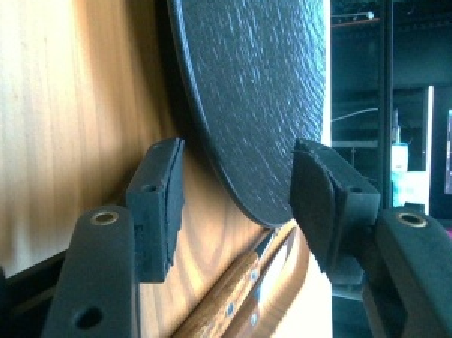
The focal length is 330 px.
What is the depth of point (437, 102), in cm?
140.5
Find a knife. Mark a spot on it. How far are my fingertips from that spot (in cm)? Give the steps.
Where the fingertips would meet: pixel (236, 176), depth ~ 11.2 cm
Knife: pixel (207, 320), depth ~ 12.7 cm
Ahead = object depth - fingertip depth = 12.7 - 11.2 = 1.5 cm
Right of the fingertips ~ -1.0 cm
Down from the fingertips ~ 5.7 cm
Total distance = sqrt(ahead**2 + right**2 + down**2) = sqrt(1.5**2 + (-1.0)**2 + 5.7**2) = 6.0 cm
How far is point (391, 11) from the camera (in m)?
1.023
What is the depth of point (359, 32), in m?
1.718
